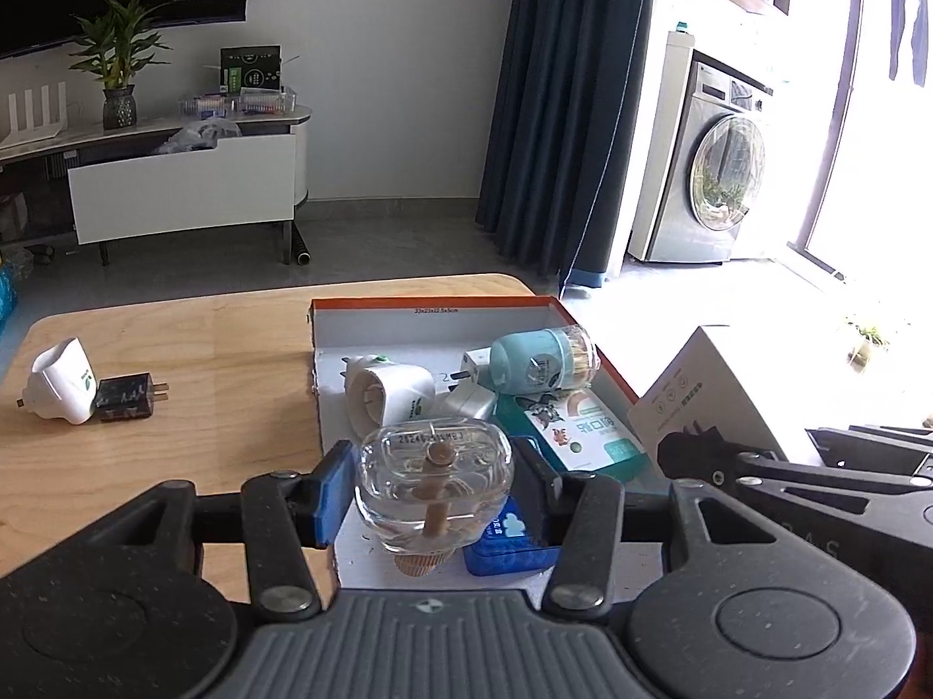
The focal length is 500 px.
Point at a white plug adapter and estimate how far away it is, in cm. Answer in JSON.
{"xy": [389, 400], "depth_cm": 31.1}
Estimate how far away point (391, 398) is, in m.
0.313
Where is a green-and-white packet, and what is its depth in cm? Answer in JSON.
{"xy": [580, 432], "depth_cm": 32.2}
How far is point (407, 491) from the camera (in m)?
0.124
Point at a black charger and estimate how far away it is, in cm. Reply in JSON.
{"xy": [126, 397], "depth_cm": 31.6}
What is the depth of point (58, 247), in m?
1.329
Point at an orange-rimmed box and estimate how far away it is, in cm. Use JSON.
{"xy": [436, 303], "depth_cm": 43.0}
